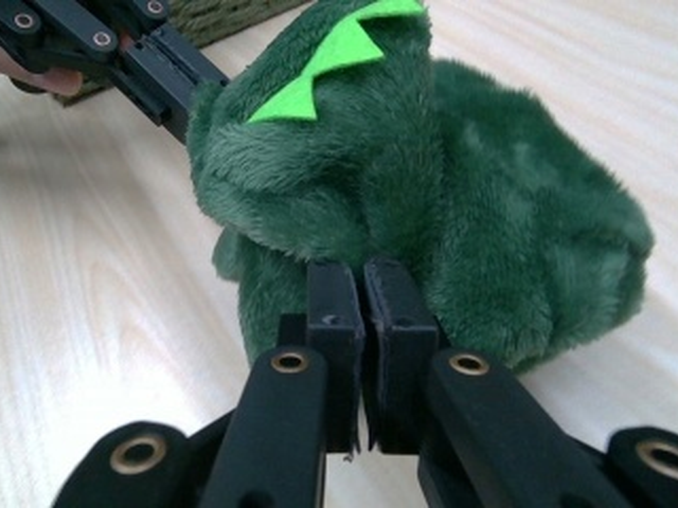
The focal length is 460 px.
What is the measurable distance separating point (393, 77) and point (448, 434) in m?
0.071

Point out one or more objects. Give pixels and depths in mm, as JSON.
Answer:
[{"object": "toy", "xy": [452, 202], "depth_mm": 133}]

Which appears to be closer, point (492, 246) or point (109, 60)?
point (492, 246)

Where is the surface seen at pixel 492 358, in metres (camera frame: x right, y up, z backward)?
(0.023, -0.016, -0.073)

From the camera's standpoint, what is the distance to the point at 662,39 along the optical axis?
27.9 centimetres

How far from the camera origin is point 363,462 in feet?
0.509

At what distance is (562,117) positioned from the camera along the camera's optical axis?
0.809ft

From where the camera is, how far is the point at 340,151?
10.4cm

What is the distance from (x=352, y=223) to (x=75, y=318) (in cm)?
15.6

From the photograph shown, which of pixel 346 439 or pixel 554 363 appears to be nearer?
pixel 346 439

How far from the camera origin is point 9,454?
6.44 inches

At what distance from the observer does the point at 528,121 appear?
141 mm

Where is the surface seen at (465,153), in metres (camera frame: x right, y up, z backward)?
(0.036, 0.029, -0.135)

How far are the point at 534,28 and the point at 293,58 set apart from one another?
0.844 ft

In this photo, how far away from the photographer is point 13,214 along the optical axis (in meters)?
0.240

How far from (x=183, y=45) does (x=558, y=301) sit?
14.5cm

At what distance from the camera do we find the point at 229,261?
12.7 centimetres

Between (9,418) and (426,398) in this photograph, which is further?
(9,418)
